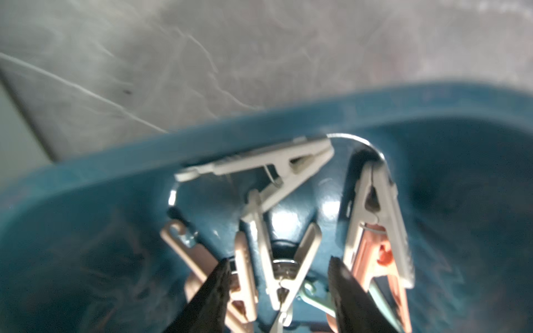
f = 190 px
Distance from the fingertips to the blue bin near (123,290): 7 centimetres.
